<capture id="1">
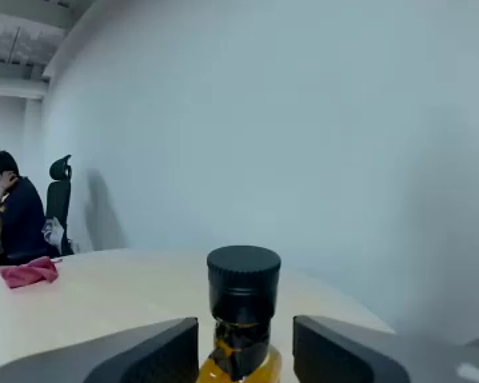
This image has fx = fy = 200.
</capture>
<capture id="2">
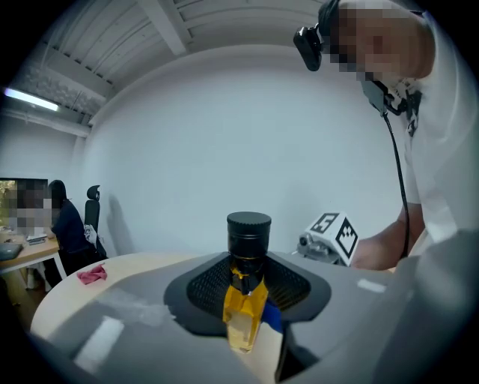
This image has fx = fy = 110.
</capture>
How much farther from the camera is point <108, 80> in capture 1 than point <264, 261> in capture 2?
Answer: 105.1cm.
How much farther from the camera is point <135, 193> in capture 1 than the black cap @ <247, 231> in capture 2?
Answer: 95.1cm.
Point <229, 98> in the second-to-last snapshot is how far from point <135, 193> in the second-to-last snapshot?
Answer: 70.7cm.
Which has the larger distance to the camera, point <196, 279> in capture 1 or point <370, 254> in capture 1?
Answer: Point <370, 254> in capture 1.
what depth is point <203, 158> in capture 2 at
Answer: 75.0cm.
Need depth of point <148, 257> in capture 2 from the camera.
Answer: 52.5cm.
